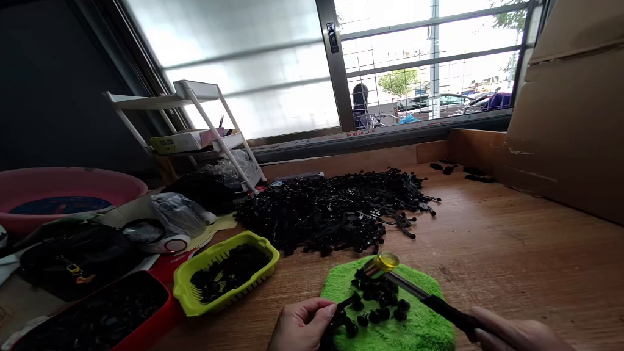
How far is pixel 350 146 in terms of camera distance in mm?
874

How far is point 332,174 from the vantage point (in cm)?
92.6

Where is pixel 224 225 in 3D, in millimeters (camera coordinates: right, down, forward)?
(-291, 220, 663)

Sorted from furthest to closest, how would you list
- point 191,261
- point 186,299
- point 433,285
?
point 191,261 → point 186,299 → point 433,285

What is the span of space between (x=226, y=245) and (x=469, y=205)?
2.169 feet

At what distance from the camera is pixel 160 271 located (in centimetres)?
46.0

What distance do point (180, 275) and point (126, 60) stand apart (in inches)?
38.78

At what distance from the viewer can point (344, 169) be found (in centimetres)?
94.0

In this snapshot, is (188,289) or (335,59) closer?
(188,289)

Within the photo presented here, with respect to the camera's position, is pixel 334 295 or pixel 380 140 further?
pixel 380 140

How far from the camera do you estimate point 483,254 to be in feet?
1.171

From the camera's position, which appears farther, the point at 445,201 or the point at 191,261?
the point at 445,201

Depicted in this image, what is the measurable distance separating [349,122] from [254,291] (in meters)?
0.809

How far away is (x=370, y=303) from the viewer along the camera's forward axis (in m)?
0.289

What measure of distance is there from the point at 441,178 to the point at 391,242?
1.486ft

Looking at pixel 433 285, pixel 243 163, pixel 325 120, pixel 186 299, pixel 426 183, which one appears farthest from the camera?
pixel 325 120

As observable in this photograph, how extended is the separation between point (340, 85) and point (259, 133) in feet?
1.475

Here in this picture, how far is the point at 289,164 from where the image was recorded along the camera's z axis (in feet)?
2.978

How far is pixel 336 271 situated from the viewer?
0.355m

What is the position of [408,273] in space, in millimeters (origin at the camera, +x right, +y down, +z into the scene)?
(164, 219, 321)

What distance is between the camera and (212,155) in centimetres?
96.1

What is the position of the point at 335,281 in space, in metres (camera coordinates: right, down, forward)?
(0.042, 0.245, 0.338)

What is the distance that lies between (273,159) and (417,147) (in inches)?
27.56
